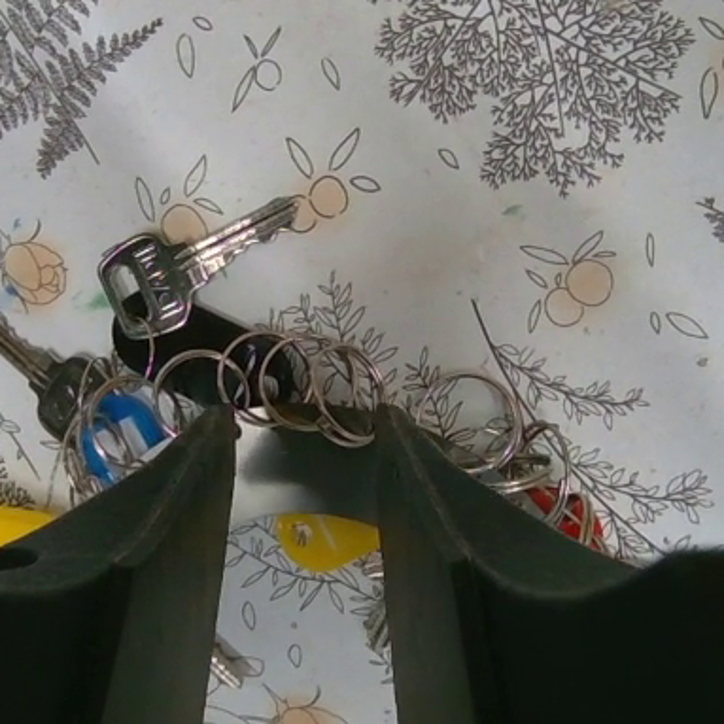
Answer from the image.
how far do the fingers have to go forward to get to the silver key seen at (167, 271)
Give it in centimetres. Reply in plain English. 4.6cm.
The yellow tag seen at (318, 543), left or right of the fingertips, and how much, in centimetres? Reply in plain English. 0.4cm right, roughly.
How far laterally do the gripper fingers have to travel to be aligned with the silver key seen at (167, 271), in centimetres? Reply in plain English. 3.3cm left or so.
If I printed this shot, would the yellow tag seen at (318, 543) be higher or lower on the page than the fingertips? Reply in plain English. In the shot, the yellow tag seen at (318, 543) appears lower than the fingertips.
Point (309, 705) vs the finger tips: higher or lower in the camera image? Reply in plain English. Point (309, 705) is lower in the camera image.
